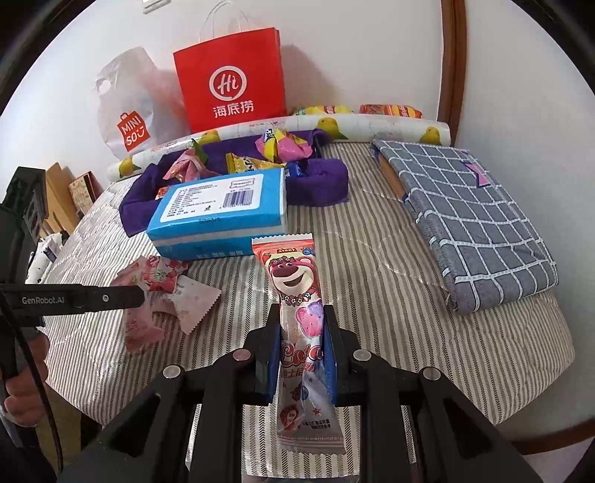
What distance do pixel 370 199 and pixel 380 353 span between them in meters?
0.212

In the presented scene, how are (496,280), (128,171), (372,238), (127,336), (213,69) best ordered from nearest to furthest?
(127,336)
(496,280)
(372,238)
(213,69)
(128,171)

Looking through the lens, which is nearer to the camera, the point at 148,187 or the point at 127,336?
the point at 127,336

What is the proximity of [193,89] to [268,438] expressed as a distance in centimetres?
59.8

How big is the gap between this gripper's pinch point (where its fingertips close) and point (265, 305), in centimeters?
8.5

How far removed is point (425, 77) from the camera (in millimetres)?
440

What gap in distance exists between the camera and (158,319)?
0.644 ft

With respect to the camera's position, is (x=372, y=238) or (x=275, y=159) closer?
(x=372, y=238)

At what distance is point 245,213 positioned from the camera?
8.20 inches

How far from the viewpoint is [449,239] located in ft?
0.660

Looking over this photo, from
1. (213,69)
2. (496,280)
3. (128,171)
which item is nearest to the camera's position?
(496,280)

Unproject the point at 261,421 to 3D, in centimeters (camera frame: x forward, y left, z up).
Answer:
(13.7, 3.1, -12.8)

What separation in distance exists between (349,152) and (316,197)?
0.192 meters

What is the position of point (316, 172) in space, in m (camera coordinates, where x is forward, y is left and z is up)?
(0.295, -0.019, 0.108)

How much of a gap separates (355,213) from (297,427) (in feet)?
0.838

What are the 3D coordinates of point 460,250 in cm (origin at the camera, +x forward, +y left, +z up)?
(19.5, -16.2, 0.2)

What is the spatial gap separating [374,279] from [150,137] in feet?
1.856

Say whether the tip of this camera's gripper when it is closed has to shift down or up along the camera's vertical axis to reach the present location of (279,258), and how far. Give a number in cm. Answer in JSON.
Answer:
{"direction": "up", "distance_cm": 3.4}

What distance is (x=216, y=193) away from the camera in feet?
0.763

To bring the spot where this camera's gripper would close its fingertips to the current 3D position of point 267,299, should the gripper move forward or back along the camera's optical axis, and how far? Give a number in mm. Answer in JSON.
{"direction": "forward", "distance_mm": 80}

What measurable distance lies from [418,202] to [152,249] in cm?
35.1

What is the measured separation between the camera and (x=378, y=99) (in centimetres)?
50.9

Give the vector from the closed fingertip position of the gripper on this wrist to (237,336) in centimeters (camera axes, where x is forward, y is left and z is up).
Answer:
(5.7, 5.8, -3.7)

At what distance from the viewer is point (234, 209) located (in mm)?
212

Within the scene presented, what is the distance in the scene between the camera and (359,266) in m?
0.230

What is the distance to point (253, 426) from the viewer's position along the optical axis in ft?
0.439

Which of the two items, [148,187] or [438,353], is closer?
[438,353]
